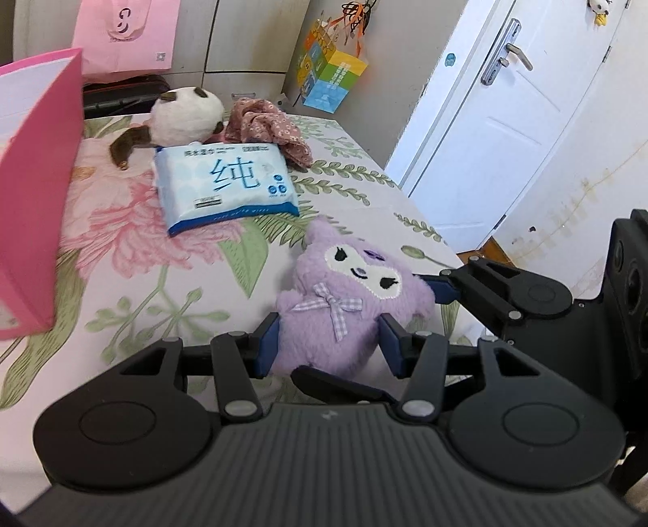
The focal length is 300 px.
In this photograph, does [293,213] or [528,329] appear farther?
[293,213]

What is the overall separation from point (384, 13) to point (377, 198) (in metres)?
0.648

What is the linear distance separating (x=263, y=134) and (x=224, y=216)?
0.097m

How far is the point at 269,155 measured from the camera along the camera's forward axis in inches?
10.70

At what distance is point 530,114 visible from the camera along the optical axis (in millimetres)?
798

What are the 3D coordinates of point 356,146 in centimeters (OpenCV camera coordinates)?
(4.3, -15.4, 42.8)

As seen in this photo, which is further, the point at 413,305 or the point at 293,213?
the point at 293,213

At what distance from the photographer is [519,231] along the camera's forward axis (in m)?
1.344

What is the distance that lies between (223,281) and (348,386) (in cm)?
12.3

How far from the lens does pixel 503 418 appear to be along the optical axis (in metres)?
0.050

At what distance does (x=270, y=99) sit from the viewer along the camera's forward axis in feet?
3.608

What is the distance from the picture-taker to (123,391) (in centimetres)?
5.5

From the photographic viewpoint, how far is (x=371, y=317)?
15.2 centimetres

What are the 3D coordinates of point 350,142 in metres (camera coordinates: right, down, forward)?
(0.033, -0.163, 0.433)

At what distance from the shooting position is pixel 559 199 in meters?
1.132

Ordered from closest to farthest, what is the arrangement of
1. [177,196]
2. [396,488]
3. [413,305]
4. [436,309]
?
[396,488] < [413,305] < [177,196] < [436,309]

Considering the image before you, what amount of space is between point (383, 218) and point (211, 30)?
0.917 metres

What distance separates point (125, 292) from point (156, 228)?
63 mm

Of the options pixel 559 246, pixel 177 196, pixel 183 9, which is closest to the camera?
pixel 177 196

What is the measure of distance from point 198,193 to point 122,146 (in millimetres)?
127

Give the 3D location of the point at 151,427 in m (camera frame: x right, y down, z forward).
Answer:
(-0.037, 0.037, 0.048)

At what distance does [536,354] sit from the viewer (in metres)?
0.111

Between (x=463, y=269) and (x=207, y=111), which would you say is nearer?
(x=463, y=269)
